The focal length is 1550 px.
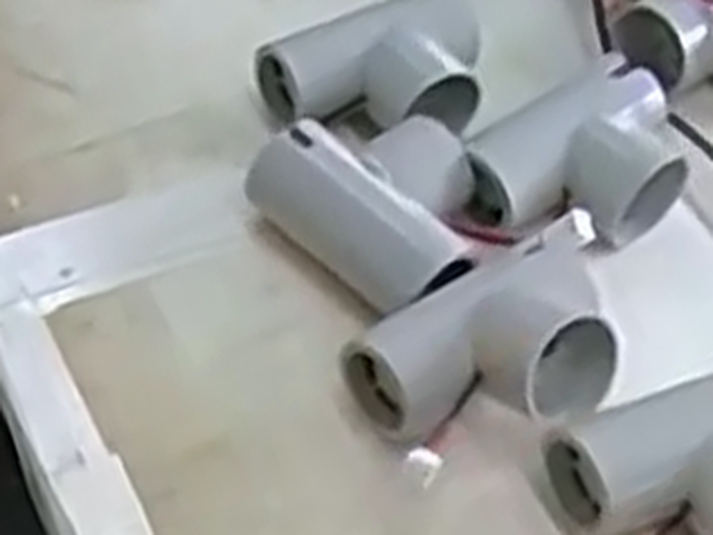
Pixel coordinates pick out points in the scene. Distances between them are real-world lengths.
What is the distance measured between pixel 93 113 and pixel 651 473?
0.770 ft

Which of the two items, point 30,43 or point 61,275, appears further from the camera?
point 30,43

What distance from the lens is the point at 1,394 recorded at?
0.483m

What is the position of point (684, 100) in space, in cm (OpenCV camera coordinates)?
(11.5, -6.0, 59.2)

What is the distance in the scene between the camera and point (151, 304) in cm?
50.4

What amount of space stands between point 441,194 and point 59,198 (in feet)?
0.425

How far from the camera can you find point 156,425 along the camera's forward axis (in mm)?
469

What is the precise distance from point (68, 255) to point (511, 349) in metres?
0.153

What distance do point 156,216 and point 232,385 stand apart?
80 mm

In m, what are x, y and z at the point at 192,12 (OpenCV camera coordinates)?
(-0.064, -0.099, 0.603)

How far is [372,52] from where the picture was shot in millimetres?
544

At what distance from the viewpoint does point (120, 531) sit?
445mm

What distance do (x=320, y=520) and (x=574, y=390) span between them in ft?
0.274

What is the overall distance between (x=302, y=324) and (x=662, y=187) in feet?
0.424

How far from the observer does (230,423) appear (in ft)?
1.540

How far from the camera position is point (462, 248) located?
495mm

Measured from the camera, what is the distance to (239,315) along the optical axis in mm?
503

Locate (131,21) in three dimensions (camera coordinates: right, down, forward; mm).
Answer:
(-86, -95, 592)

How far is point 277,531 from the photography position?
44.7 centimetres
